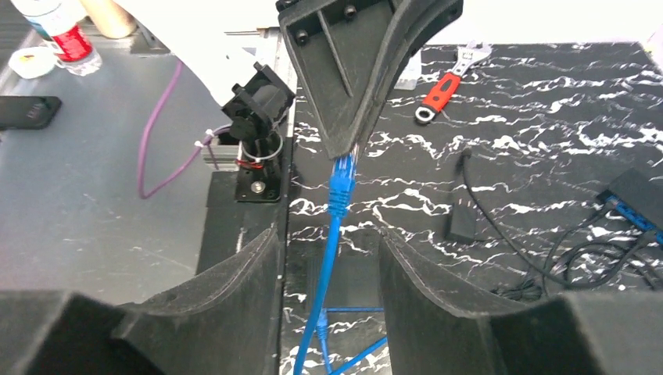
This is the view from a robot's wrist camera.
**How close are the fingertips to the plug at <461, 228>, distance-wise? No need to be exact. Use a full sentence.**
The distance from the fingertips to the plug at <461, 228> is 37cm.

